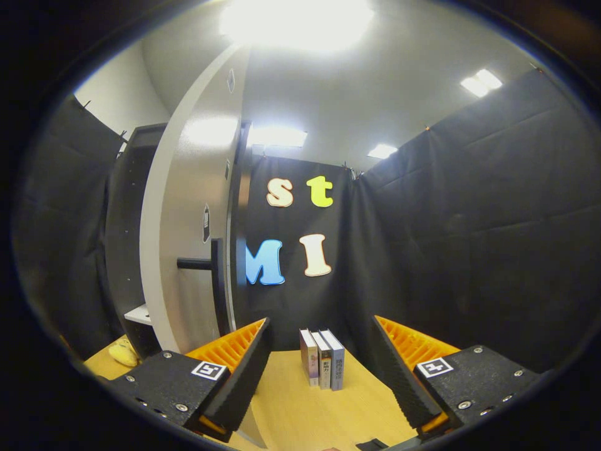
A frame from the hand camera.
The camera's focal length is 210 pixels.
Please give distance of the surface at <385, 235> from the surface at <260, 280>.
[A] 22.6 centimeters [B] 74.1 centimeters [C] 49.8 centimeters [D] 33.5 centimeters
B
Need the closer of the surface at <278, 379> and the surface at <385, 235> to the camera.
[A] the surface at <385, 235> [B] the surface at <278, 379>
B
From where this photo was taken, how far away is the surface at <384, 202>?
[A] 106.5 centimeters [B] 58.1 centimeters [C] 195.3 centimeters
A
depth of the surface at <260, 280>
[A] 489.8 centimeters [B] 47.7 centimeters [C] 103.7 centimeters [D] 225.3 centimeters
C
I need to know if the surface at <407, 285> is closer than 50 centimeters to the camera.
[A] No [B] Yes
A
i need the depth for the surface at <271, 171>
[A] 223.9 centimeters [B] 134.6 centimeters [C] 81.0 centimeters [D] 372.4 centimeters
B
